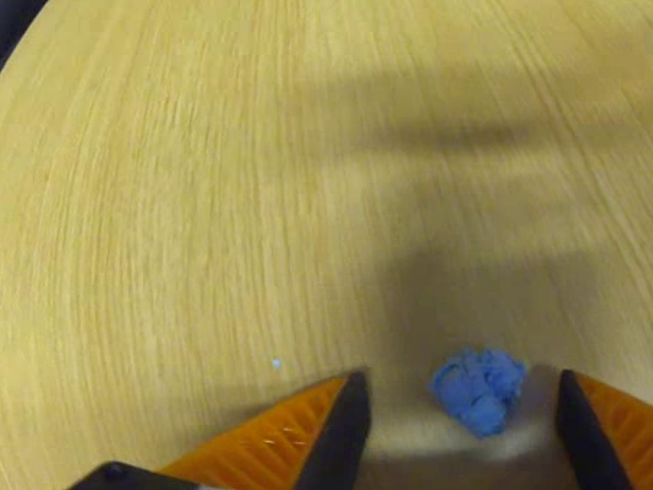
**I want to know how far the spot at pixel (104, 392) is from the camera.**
Around 17.7cm

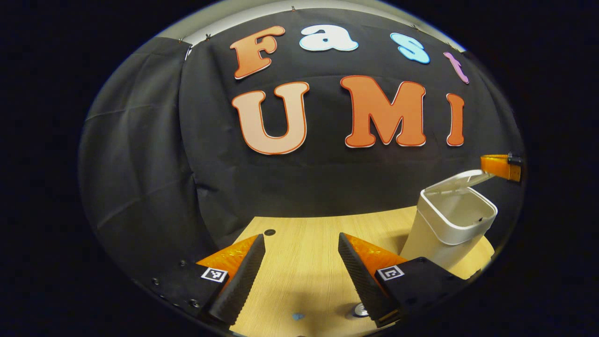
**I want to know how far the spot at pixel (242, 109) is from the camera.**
Around 50.5cm

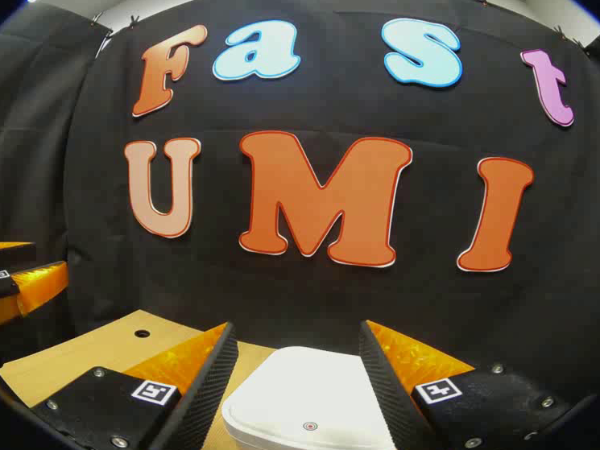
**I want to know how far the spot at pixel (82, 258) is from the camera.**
Around 71.3cm

